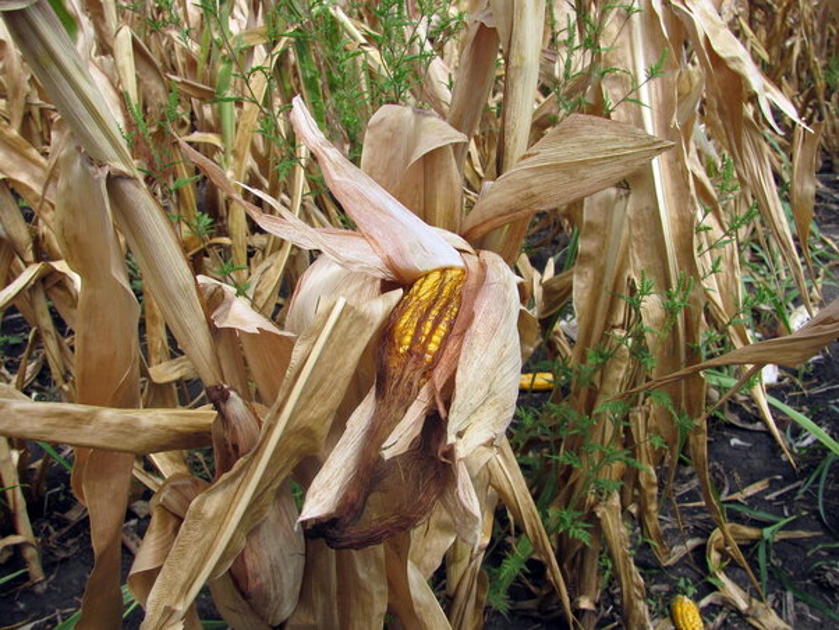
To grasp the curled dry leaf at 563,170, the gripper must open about 0.043 m.
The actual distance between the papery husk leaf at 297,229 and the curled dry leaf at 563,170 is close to 0.167 m.
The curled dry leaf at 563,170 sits 0.641 m from the camera.
